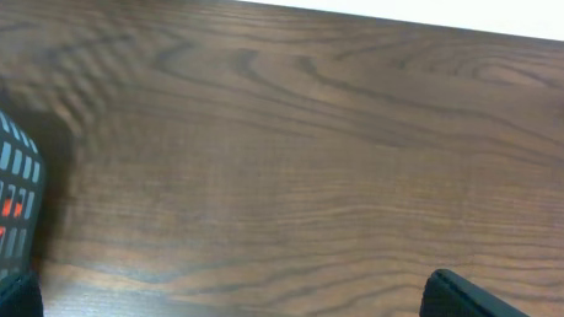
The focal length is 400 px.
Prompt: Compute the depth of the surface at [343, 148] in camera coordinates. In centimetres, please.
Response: 46.4 centimetres.

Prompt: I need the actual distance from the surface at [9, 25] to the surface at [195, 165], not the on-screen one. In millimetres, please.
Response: 293 millimetres.

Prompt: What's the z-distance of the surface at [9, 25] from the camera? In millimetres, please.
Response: 451 millimetres.

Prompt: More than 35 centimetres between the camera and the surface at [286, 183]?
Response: Yes.

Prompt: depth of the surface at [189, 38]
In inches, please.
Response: 18.7 inches.

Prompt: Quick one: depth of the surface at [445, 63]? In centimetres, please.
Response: 50.5 centimetres.

